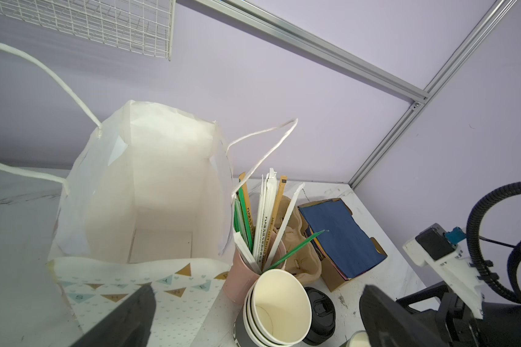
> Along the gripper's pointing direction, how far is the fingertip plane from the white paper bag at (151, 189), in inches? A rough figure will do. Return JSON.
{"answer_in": 10}
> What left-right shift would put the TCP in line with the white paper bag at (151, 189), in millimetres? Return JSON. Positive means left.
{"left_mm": 193}
